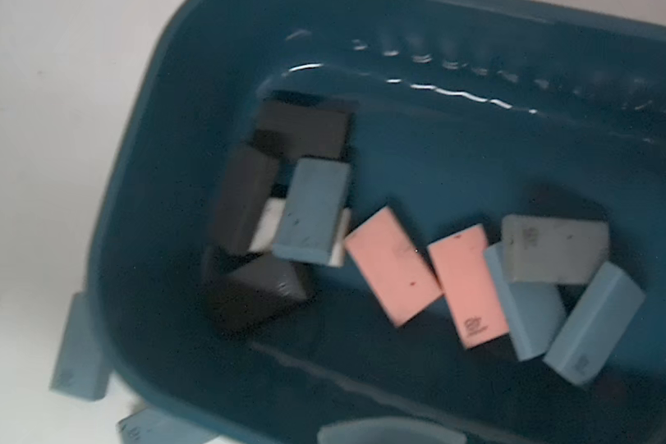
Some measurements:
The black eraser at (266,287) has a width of 2.5cm.
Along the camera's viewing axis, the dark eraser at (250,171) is 24.9cm out.
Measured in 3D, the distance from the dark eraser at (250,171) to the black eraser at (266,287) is 4.9cm.
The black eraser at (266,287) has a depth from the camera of 24.5cm.
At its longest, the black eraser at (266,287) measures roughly 5.1cm.
